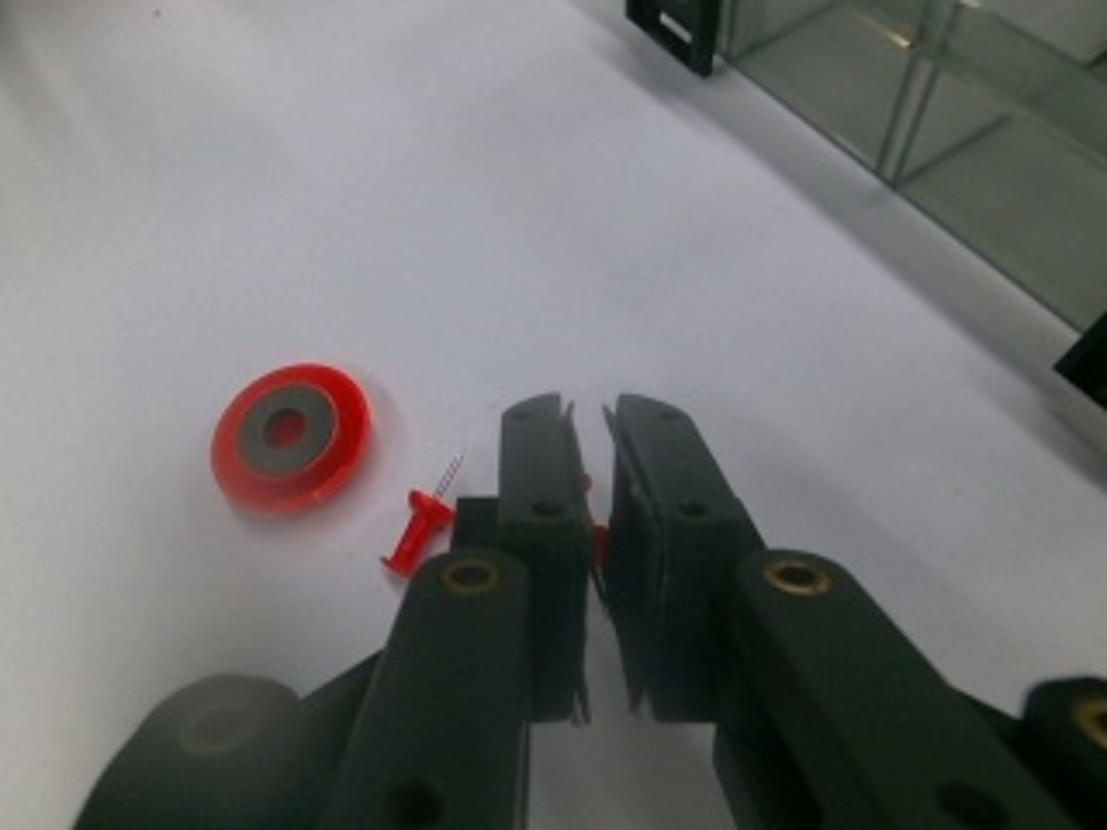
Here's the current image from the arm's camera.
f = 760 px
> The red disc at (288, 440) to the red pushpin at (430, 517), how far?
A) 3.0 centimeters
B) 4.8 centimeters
A
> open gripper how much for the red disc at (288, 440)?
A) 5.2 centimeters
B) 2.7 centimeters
B
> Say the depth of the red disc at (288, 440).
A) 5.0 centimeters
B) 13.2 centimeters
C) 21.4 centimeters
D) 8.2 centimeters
B
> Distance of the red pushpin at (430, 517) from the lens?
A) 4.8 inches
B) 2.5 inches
A
